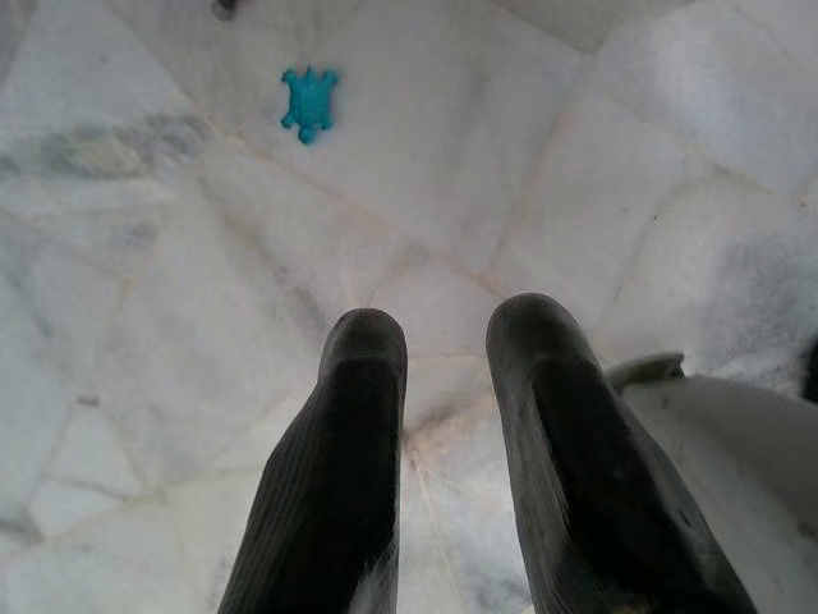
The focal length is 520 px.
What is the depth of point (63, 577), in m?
0.777
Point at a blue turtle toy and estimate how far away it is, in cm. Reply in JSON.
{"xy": [311, 92], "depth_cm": 62.6}
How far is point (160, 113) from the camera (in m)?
0.686
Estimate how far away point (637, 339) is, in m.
0.598
